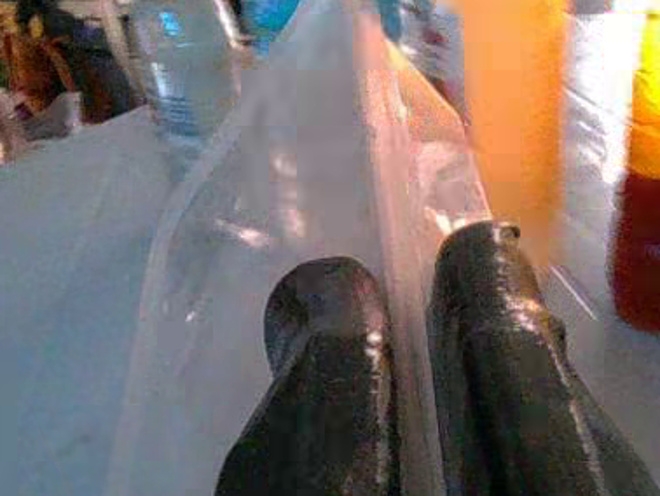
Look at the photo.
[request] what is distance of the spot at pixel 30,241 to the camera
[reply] 14.4 in.
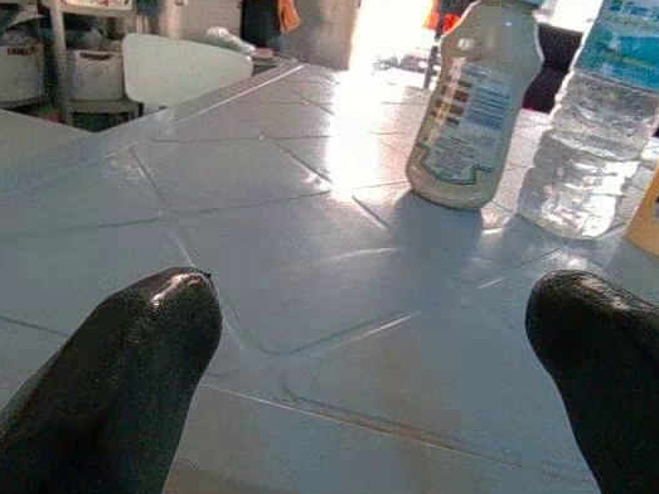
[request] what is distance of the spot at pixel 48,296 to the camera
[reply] 6.7 in.
